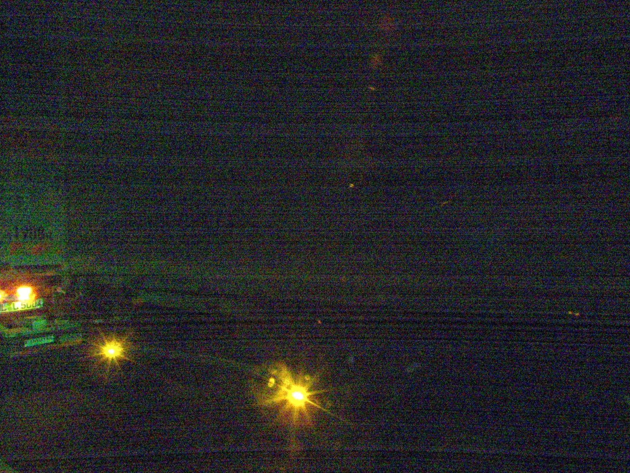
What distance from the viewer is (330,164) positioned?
1.81 metres

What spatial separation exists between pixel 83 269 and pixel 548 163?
326 centimetres

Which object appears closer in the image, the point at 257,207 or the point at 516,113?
the point at 516,113

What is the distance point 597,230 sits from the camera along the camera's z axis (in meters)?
1.22

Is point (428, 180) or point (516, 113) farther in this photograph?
point (428, 180)

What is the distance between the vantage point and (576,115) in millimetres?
1410

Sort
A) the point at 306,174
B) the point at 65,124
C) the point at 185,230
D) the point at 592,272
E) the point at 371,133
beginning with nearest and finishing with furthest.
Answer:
the point at 592,272
the point at 371,133
the point at 306,174
the point at 185,230
the point at 65,124

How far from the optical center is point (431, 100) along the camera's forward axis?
1482 millimetres

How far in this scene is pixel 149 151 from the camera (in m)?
2.69

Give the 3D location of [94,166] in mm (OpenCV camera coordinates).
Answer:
(-1696, -514, 3062)

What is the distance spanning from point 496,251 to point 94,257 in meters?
2.92

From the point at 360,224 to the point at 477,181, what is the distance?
504 mm

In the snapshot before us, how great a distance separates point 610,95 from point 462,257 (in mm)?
688

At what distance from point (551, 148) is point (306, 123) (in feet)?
3.65

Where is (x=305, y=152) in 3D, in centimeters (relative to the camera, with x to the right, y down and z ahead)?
(-5, -42, 201)

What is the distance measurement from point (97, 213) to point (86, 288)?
578 millimetres

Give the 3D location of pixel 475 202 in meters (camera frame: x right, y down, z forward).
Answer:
(0.62, -0.13, 1.48)

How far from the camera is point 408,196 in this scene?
169cm

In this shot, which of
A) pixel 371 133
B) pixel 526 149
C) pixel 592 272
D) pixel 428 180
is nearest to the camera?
pixel 592 272

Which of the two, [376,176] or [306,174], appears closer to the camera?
[376,176]

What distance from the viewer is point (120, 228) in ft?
9.33

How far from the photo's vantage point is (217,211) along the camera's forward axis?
7.25ft

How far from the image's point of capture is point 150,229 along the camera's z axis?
101 inches
